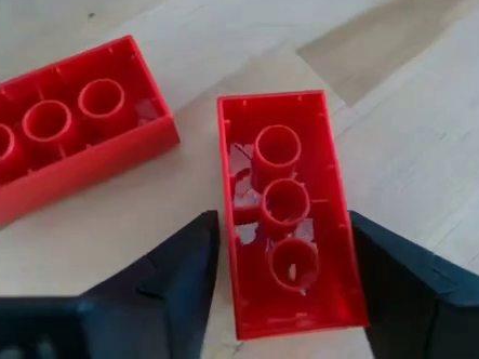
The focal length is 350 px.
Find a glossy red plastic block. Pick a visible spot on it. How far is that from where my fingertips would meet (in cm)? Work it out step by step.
Where the fingertips would meet: pixel (285, 225), depth ≈ 10.9 cm
Glossy red plastic block: pixel (38, 136), depth ≈ 9.9 cm
Ahead = object depth - fingertip depth = 9.9 - 10.9 = -1.0 cm
Right of the fingertips ≈ -7.1 cm
Down from the fingertips ≈ -2.7 cm
Total distance = √(ahead² + right² + down²) = √((-1.0)² + (-7.1)² + (-2.7)²) = 7.7 cm
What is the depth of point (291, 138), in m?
0.10
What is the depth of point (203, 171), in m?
0.12
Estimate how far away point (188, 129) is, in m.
0.12
